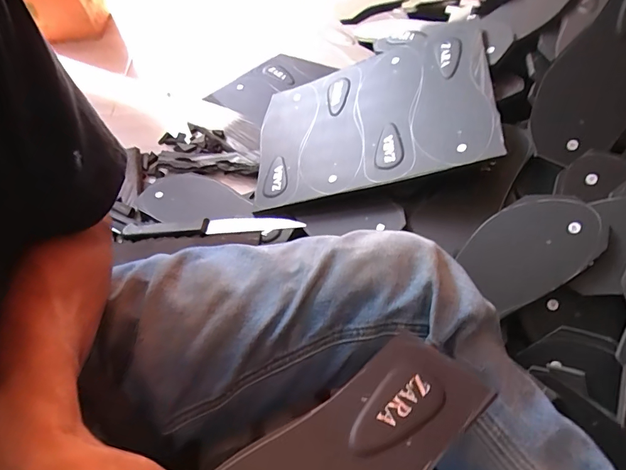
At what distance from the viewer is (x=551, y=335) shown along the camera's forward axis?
0.41 meters

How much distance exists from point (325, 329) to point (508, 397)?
15.6 centimetres

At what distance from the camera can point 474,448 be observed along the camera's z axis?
1.034 feet

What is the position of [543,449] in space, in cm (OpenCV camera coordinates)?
(17.9, 16.7, 31.1)

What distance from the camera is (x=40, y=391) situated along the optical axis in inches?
9.22

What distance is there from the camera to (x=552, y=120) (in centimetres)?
45.6

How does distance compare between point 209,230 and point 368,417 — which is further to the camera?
point 209,230

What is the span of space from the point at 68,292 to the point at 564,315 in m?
0.45

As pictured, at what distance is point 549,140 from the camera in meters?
0.47

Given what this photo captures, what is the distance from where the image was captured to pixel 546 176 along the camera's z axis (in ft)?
1.54

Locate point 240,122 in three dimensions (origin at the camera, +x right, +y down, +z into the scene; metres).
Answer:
(-0.129, -0.204, 0.755)

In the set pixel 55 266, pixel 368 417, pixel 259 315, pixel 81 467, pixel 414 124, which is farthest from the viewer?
pixel 414 124

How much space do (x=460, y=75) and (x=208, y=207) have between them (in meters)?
0.40

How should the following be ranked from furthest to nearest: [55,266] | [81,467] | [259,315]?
1. [259,315]
2. [55,266]
3. [81,467]

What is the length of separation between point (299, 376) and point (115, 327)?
0.556ft

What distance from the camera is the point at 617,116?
430 millimetres

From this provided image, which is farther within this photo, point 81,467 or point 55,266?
point 55,266

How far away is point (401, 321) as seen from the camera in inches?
12.75

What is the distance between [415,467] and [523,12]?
2.013 feet

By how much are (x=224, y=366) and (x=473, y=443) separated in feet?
0.69

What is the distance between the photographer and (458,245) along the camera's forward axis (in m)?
0.46

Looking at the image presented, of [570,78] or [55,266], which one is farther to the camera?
[570,78]

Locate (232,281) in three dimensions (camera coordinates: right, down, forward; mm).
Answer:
(-71, 42, 377)
